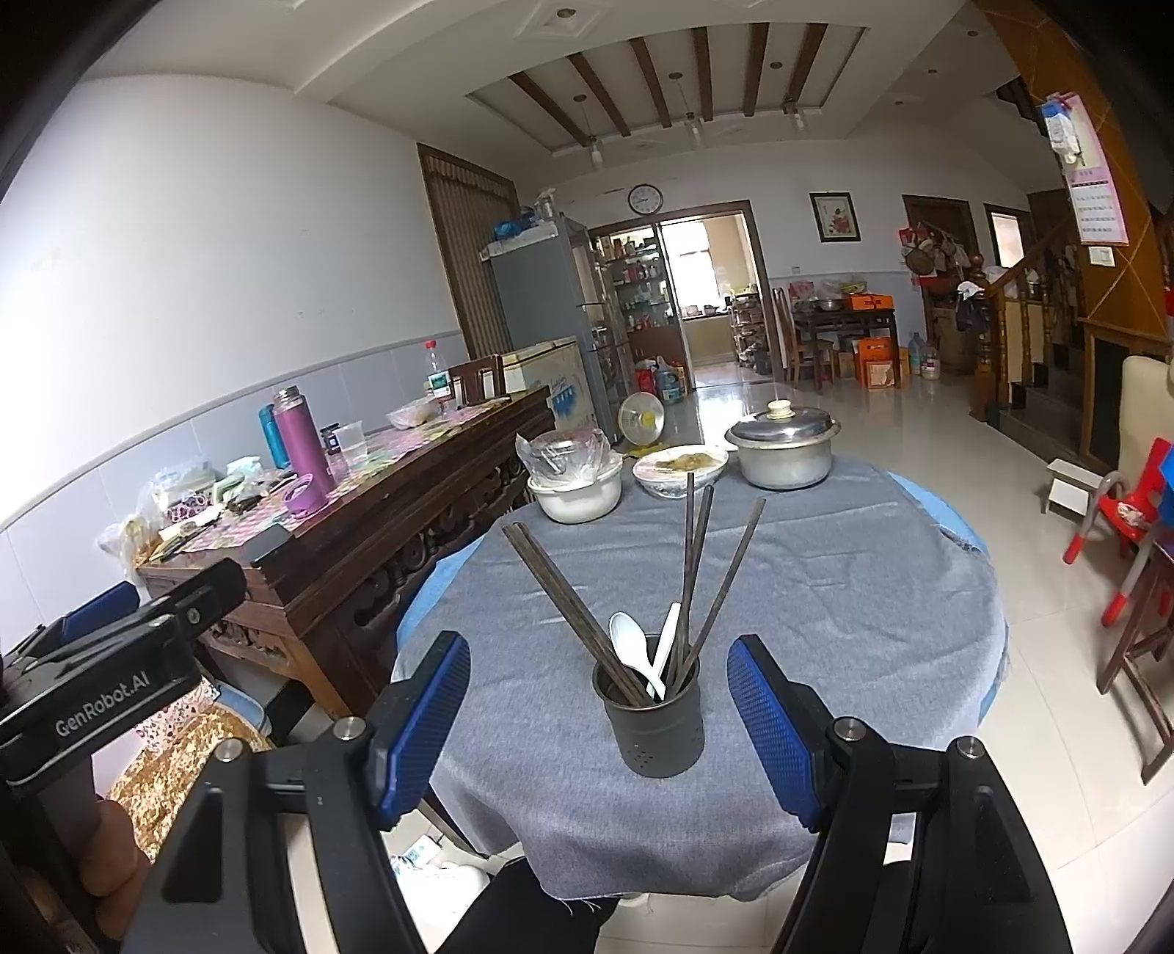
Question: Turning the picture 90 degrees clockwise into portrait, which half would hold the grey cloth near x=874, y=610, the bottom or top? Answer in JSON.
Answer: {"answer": "bottom"}

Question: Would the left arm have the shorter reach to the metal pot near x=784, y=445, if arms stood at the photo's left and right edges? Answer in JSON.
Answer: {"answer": "no"}

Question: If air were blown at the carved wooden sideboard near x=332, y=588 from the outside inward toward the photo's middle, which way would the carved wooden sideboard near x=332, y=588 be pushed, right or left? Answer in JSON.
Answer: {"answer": "right"}

